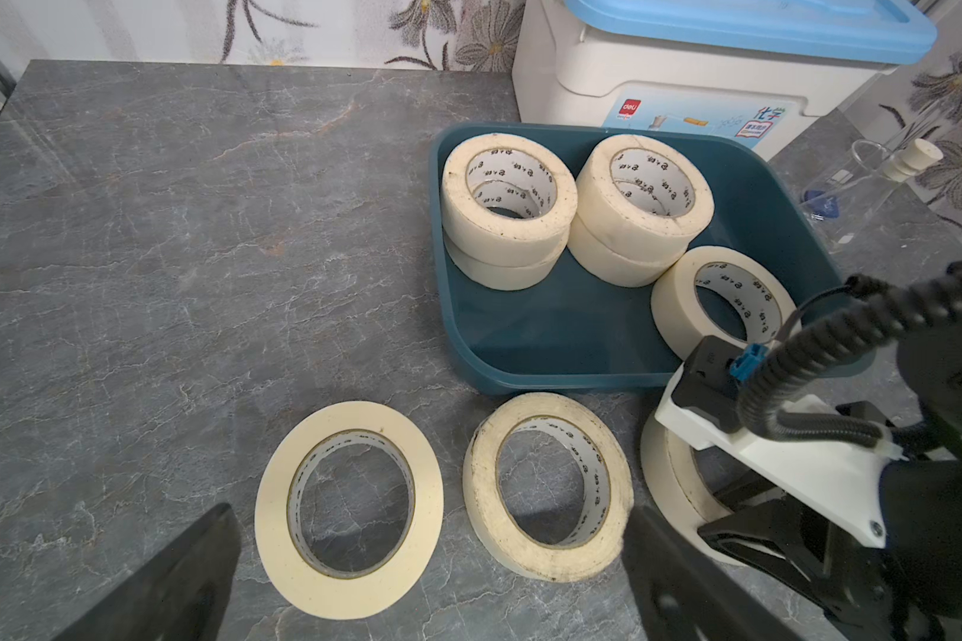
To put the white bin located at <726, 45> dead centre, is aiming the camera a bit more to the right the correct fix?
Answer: yes
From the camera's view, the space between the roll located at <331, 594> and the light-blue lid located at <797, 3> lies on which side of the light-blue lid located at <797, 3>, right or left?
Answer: left
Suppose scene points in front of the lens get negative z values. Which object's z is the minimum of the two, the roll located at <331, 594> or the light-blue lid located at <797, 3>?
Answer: the light-blue lid
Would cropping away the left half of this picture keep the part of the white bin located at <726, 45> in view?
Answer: yes
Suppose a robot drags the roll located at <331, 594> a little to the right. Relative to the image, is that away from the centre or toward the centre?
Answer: toward the centre
